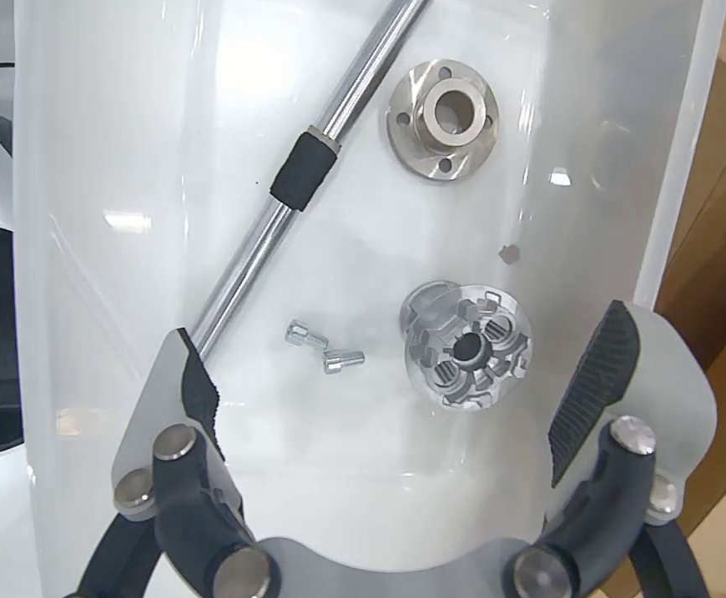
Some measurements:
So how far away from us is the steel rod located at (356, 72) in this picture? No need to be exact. That's 0.19 m.
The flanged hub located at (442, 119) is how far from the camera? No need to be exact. I'd estimate 0.19 m.
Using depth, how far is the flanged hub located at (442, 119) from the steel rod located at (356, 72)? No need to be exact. Around 0.05 m.
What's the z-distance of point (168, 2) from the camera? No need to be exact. Depth: 0.18 m.
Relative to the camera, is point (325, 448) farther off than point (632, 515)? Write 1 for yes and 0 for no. 1
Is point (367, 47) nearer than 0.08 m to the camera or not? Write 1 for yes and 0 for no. 0
